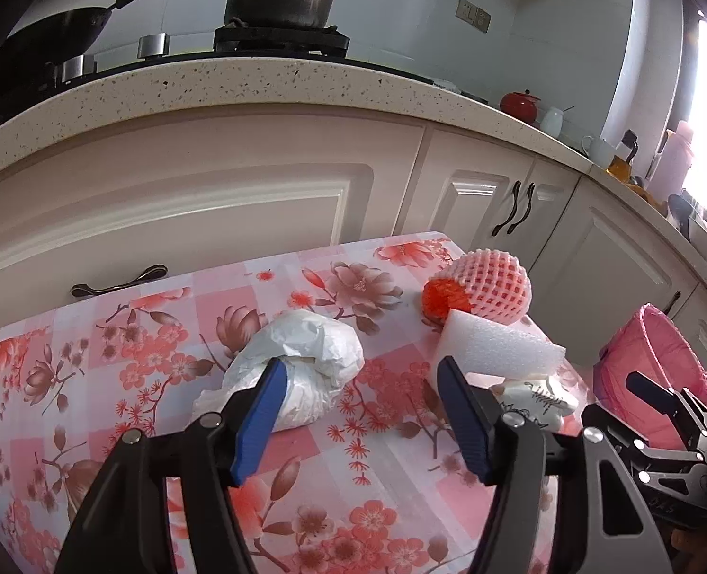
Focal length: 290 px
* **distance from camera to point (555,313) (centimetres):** 73
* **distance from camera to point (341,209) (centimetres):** 34
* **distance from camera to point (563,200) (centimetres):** 61
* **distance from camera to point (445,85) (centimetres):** 73
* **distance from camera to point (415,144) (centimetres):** 31
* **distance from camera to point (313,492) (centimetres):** 15
